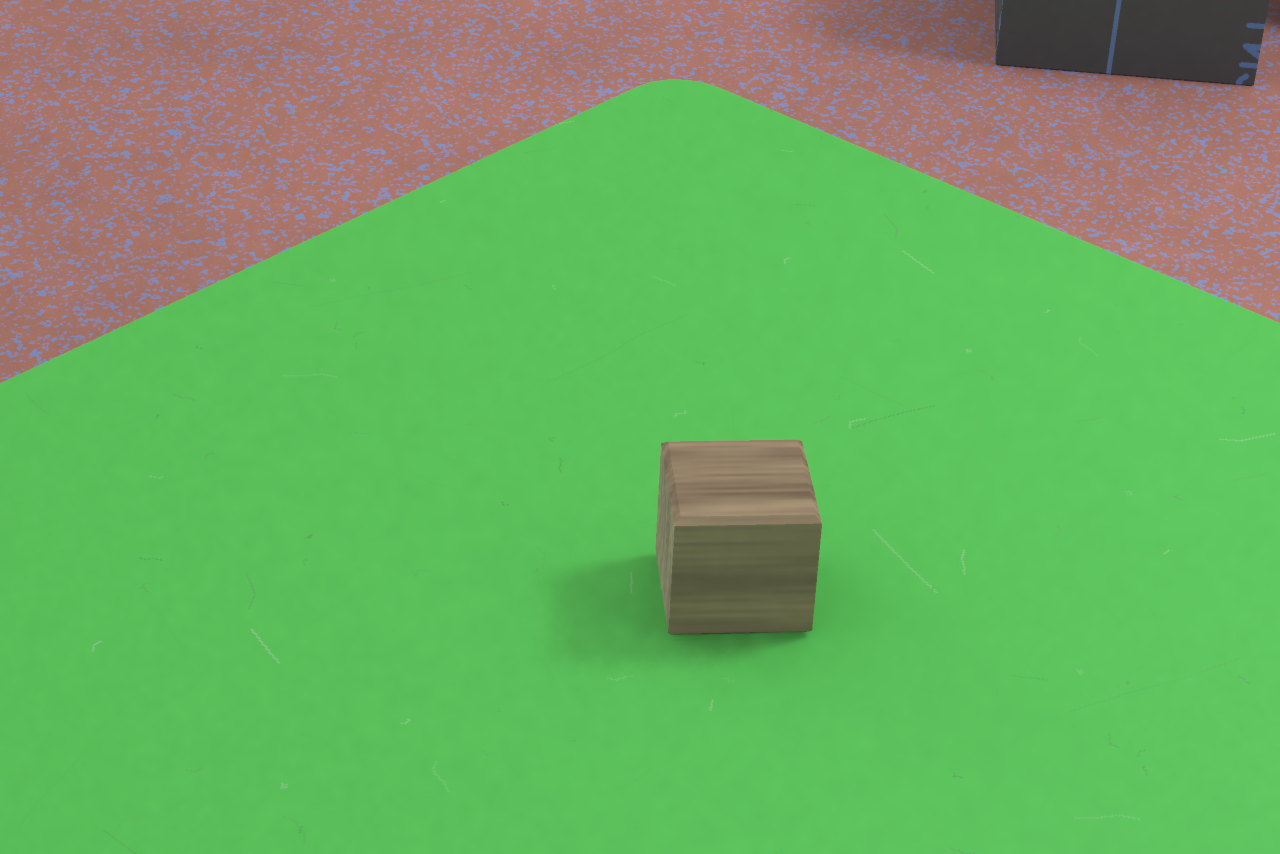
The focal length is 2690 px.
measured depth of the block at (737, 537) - 0.584 m
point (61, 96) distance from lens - 0.810 m
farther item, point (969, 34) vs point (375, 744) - point (969, 34)
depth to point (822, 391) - 0.686 m
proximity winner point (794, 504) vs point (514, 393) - point (794, 504)
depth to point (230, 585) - 0.608 m
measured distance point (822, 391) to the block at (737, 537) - 0.110 m
